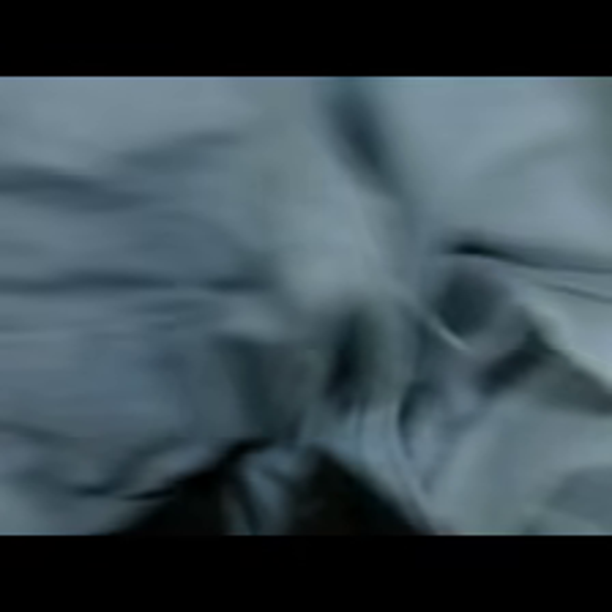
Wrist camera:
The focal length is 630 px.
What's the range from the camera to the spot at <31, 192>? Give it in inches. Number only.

6.9

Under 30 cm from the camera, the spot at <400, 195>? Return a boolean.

true

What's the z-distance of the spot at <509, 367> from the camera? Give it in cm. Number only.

20.0

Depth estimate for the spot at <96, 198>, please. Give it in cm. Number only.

17.7

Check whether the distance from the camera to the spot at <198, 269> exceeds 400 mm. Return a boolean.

false

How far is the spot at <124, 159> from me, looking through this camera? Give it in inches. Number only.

6.8

